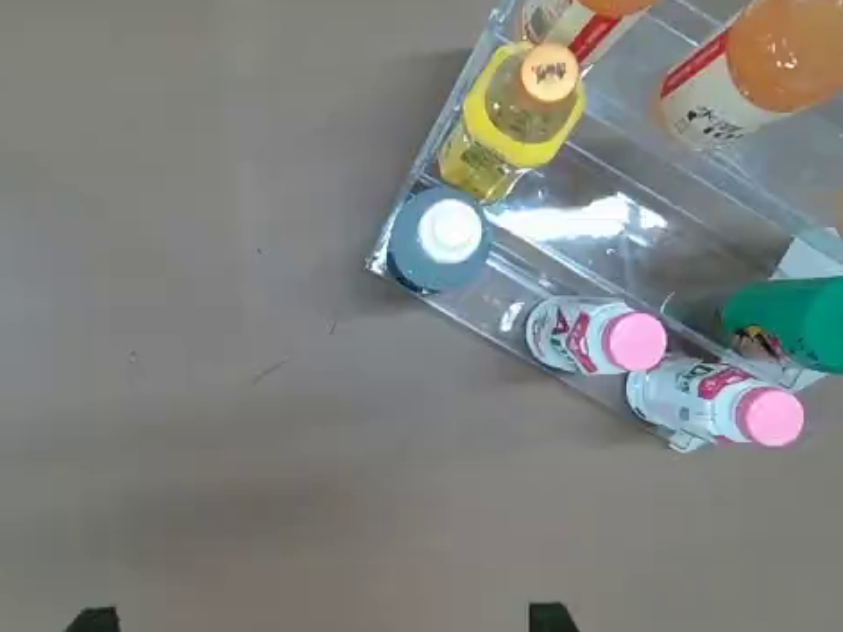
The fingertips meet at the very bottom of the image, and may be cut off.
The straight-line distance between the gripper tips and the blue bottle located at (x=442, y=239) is 31.0 cm.
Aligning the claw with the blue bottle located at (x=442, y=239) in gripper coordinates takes 5.3 cm to the right and 10.1 cm up.
